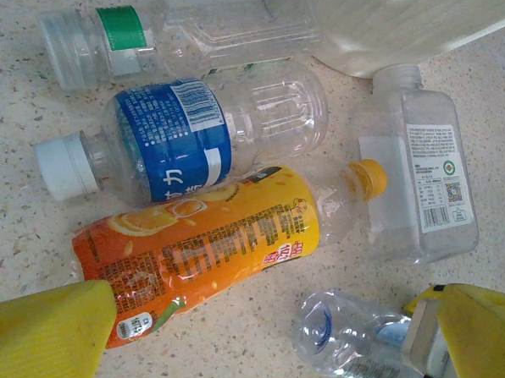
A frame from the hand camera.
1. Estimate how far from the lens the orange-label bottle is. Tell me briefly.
0.162 m, roughly.
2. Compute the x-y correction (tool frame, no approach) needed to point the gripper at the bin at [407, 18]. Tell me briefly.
Just 0.084 m to the right and 0.069 m up.
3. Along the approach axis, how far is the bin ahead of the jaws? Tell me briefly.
Around 0.172 m to go.
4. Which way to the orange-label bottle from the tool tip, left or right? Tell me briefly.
Left, no doubt.
